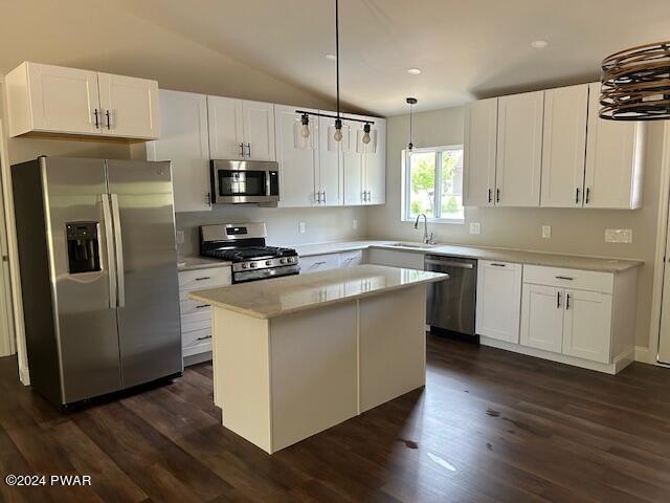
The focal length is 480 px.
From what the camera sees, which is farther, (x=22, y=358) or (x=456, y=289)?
(x=456, y=289)

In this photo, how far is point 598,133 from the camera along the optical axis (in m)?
4.18

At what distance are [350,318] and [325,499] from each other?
3.87 ft

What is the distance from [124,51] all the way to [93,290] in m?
2.19

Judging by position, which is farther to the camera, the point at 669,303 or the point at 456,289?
the point at 456,289

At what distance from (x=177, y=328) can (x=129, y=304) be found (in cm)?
48

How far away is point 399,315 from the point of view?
371cm

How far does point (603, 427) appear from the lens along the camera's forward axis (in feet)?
10.6

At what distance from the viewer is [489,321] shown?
484cm

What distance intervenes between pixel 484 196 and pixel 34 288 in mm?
4155

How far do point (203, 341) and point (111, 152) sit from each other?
1.94m

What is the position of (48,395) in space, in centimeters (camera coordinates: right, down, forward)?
(-217, 109, 368)

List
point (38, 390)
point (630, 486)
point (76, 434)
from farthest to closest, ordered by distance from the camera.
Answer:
point (38, 390)
point (76, 434)
point (630, 486)

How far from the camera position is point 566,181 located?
14.5 ft

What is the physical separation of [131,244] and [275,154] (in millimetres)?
2004

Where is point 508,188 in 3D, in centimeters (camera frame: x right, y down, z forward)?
(172, -63, 482)

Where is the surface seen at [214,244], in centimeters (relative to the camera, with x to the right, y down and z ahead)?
(-125, -7, 503)

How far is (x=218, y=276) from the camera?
4.47 metres

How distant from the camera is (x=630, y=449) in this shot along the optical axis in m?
2.96

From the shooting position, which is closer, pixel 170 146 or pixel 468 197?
pixel 170 146

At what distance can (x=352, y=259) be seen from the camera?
577cm

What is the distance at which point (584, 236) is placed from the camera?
4.67 metres

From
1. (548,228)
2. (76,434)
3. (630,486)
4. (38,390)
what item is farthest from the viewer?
(548,228)
